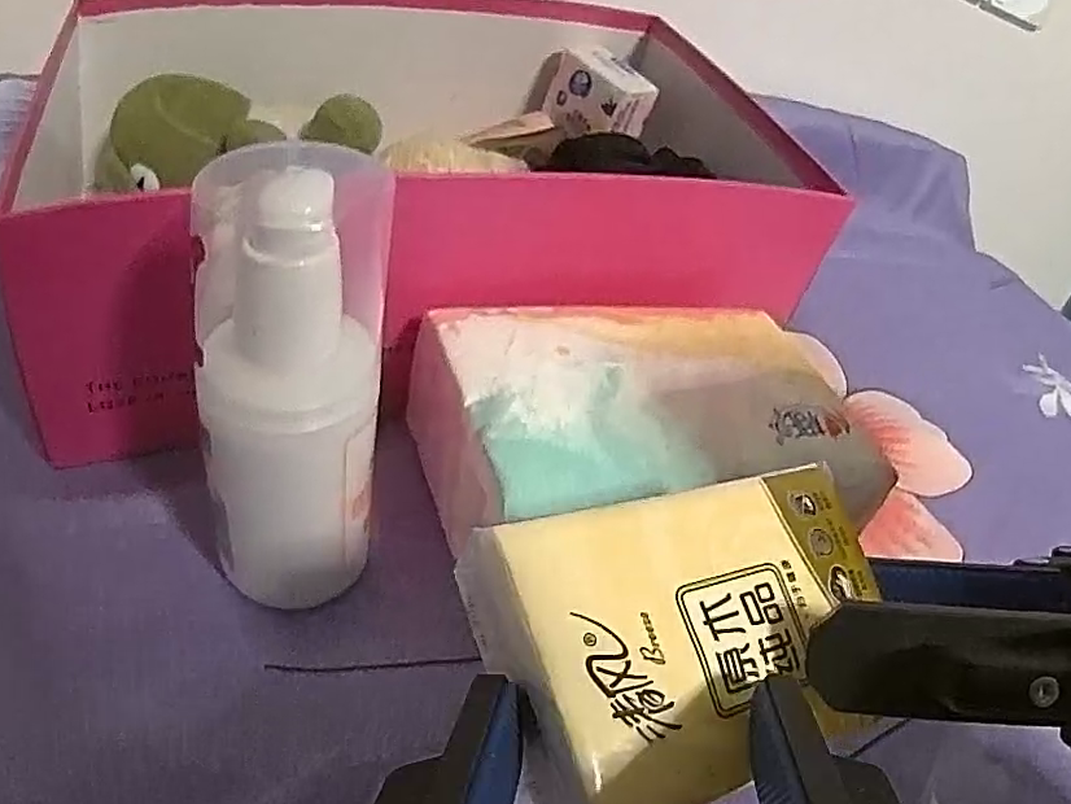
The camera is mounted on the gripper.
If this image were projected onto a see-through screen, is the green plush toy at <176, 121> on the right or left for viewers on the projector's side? left
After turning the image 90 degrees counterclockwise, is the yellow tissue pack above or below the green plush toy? above
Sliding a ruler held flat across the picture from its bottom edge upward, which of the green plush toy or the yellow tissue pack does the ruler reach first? the yellow tissue pack
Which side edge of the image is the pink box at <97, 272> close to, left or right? left
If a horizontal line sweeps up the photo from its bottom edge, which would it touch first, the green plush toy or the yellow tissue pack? the yellow tissue pack
